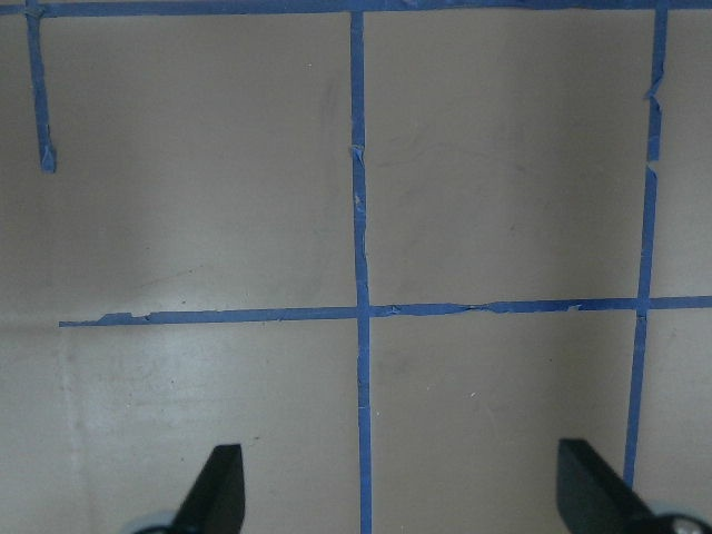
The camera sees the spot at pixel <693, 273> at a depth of 433 millimeters.
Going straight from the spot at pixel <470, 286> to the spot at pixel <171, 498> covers 320 millimeters.
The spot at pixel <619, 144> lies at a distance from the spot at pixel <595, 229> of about 70 millimeters.
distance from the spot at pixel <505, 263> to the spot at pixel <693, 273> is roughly 162 millimeters
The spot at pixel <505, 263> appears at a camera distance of 426 millimeters.
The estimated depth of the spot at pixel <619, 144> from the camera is 412 millimeters.
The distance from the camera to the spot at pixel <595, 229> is 424 millimeters.
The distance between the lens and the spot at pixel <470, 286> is 428 millimeters.
